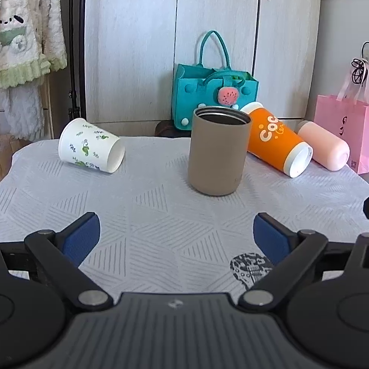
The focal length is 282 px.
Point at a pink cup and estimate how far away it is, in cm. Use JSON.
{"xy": [325, 145], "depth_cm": 44.7}
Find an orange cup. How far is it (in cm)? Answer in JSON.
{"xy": [279, 143], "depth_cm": 41.9}
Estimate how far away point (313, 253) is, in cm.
7.7
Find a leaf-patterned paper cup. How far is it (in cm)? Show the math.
Pixel: (90, 146)
Opposite edges: (60, 136), (124, 155)
Span in the image = sqrt((124 - 60)^2 + (155 - 136)^2) = 67 px
Real span: about 9.8 cm
Distance = focal length * real span / span in the image = 282 * 9.8 / 67 = 41.2 cm
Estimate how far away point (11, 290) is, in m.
0.054
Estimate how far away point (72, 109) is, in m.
1.270
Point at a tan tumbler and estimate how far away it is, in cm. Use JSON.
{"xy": [218, 150], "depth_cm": 33.4}
